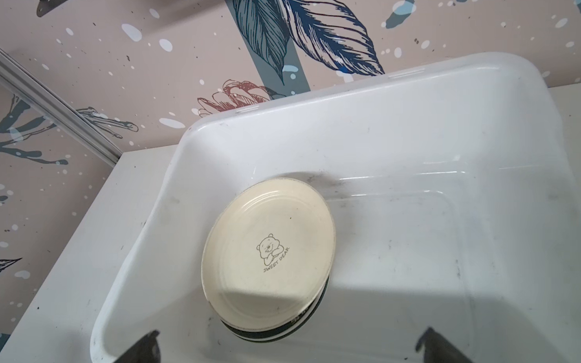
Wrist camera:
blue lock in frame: no
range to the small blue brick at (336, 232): not in this picture
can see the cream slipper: no
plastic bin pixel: (406, 134)
